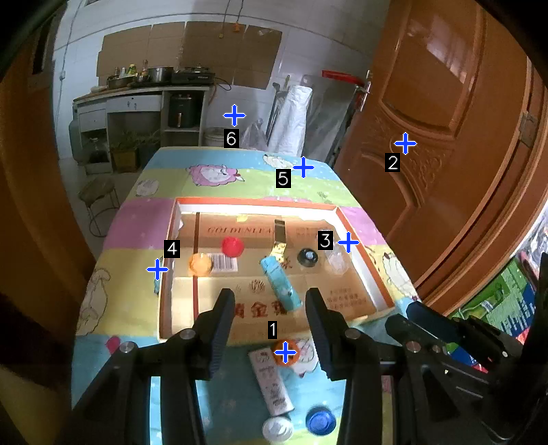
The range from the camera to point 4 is 247 millimeters.
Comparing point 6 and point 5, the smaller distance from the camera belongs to point 5.
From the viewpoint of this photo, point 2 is 612 millimeters away.
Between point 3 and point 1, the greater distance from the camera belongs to point 3.
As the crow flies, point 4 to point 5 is 489 millimeters.
